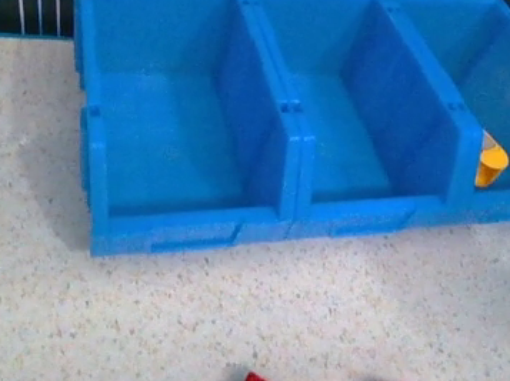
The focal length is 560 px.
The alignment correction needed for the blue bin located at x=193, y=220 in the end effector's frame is 3.7 centimetres to the left and 16.4 centimetres down.
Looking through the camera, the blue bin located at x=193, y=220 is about 40.7 centimetres away.
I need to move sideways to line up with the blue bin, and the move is 3.7 centimetres to the left.
